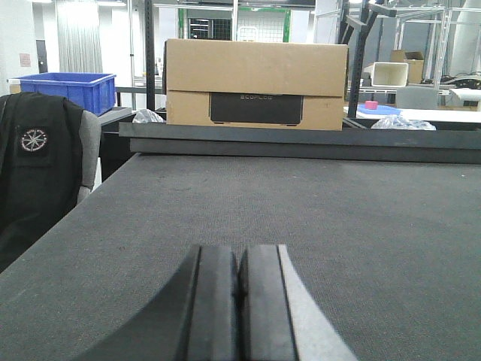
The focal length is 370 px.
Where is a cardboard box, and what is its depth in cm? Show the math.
Position in the image: (255, 83)
Edges: (165, 81), (344, 88)
Apparent size = √((344 - 165)² + (88 - 81)²) = 179 px
Physical size ≈ 45.1 cm
Distance from the camera = focal length × physical size / apparent size = 370 × 45.1 / 179 = 93.2 cm
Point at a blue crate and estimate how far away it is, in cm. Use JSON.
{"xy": [68, 89], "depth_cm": 139.1}
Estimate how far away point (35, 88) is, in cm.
135.5
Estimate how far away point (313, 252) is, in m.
0.478
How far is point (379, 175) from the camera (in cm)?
82.2
